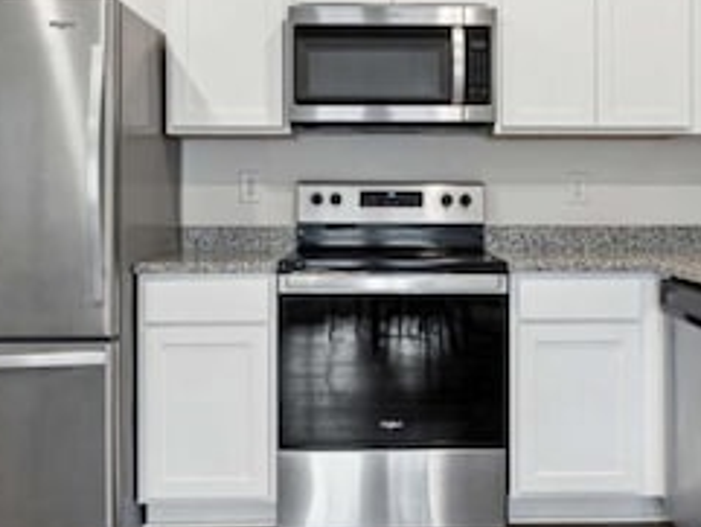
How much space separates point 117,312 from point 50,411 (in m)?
0.36

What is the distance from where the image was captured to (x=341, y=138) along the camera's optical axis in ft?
12.1

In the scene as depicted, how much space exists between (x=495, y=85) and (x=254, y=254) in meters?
1.15

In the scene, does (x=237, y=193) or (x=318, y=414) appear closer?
(x=318, y=414)

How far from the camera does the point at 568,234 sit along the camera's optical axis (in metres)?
3.72

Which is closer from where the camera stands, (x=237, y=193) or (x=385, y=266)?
(x=385, y=266)

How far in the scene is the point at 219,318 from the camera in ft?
10.3

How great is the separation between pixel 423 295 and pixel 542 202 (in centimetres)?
91

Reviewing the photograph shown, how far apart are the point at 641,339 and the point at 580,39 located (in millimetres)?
1120

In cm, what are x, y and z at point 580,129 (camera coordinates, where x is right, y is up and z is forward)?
(86, 50, 340)

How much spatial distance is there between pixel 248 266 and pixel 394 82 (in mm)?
843

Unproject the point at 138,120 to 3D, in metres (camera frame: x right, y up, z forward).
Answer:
(-0.71, 0.48, 3.12)

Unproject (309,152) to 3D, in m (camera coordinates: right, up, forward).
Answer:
(-0.16, 0.45, 3.70)

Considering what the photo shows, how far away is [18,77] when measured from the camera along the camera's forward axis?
9.46 ft

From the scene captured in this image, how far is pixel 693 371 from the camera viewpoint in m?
2.81

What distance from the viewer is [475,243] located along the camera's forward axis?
12.0 feet

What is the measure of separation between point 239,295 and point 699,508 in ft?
5.21

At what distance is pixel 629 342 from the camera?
313 centimetres

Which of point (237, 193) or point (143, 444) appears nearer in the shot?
point (143, 444)

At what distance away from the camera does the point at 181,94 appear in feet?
11.0

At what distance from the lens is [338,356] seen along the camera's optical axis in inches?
123
